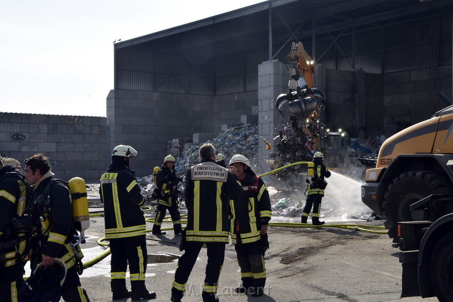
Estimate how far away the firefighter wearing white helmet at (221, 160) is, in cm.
1177.7
